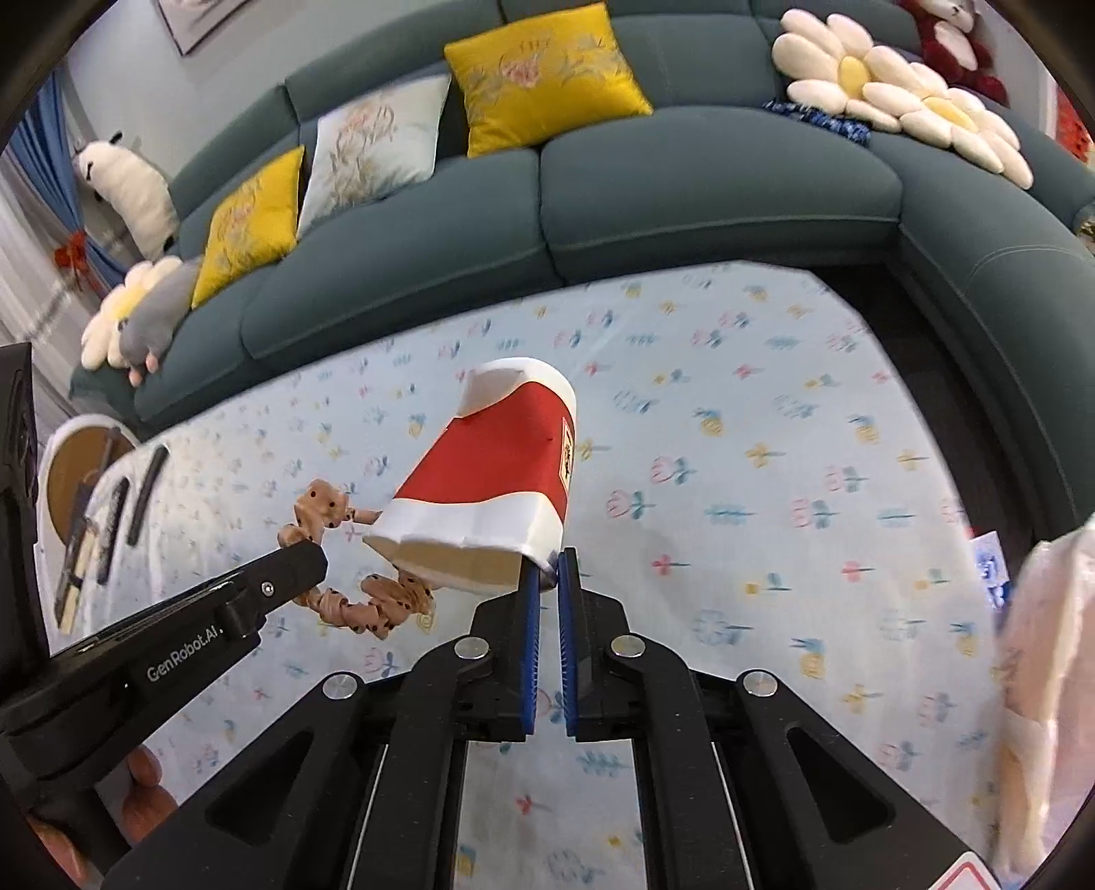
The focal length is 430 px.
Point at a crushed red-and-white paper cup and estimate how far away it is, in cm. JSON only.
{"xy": [484, 498], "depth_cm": 12.8}
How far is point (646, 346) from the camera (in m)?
0.27
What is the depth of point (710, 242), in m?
0.60
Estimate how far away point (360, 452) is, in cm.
29.4
